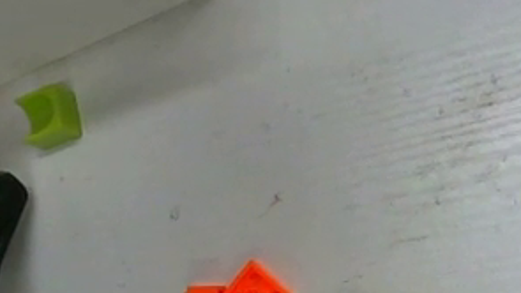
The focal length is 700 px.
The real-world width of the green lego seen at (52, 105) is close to 1.6 centimeters.
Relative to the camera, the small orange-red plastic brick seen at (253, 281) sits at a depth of 19.8 centimeters.
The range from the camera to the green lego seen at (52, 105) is 22.8 centimeters.
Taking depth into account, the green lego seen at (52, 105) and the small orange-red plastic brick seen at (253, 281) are 8.9 centimeters apart.
